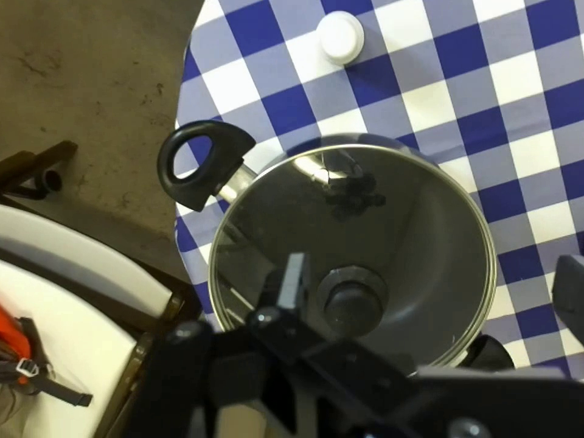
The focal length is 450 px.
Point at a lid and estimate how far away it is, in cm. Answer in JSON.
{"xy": [354, 204], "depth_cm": 37.9}
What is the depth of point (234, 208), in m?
0.38
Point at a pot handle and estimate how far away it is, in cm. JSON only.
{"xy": [190, 189], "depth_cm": 37.0}
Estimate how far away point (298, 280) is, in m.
0.13
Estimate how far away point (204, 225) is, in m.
0.49
